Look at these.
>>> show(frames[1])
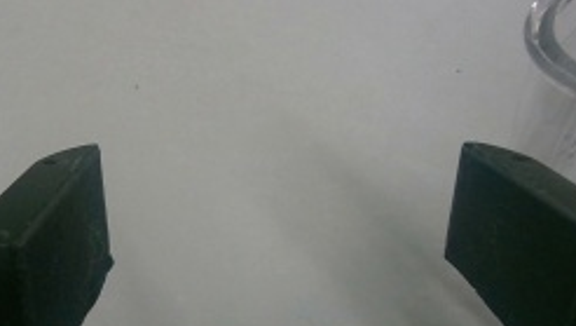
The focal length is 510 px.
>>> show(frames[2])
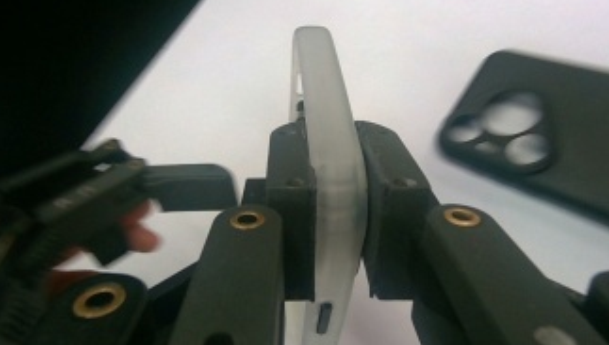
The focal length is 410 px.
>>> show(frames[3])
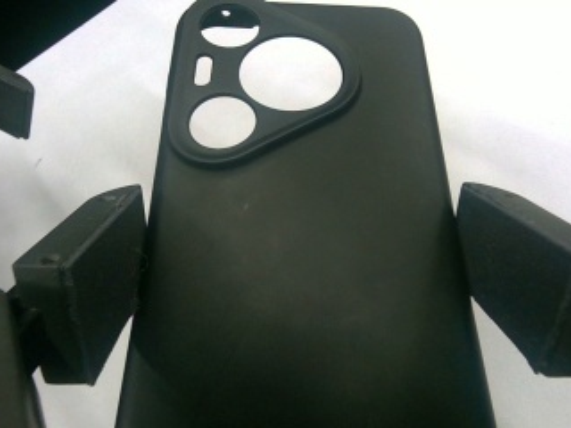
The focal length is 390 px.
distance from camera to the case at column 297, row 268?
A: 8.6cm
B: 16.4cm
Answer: A
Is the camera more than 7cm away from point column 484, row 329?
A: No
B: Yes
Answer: B
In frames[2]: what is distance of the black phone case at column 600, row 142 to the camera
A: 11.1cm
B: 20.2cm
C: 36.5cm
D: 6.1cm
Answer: B
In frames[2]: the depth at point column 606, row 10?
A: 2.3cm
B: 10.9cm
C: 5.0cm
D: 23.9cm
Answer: D
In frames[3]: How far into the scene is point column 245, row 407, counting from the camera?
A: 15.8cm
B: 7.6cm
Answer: B
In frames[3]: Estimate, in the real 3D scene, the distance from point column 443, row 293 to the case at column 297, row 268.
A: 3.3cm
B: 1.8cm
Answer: A
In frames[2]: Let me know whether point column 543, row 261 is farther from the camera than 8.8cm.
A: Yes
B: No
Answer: A
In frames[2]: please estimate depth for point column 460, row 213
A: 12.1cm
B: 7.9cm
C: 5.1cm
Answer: B
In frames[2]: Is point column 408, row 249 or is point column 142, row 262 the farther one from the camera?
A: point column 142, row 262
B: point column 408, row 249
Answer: A
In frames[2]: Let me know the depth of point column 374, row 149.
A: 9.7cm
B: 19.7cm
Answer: A
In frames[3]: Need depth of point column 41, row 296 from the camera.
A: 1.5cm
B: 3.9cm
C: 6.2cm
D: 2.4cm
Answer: C
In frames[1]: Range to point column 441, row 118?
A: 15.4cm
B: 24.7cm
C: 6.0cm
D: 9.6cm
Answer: A
